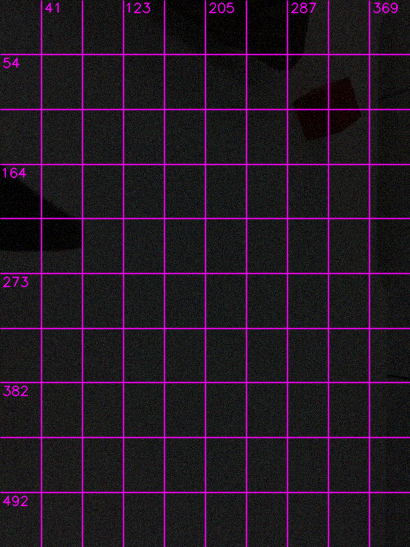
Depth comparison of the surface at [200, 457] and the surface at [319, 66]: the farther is the surface at [319, 66].
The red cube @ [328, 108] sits 580 millimetres from the camera.
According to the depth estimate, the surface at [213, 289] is 520 millimetres from the camera.
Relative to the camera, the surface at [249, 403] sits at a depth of 548 millimetres.
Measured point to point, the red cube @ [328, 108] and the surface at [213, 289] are 244 millimetres apart.
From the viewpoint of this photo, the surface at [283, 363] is 585 millimetres away.
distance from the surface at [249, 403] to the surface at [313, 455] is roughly 132 millimetres
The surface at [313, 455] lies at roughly 616 millimetres from the camera.
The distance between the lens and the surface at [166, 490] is 475 millimetres.
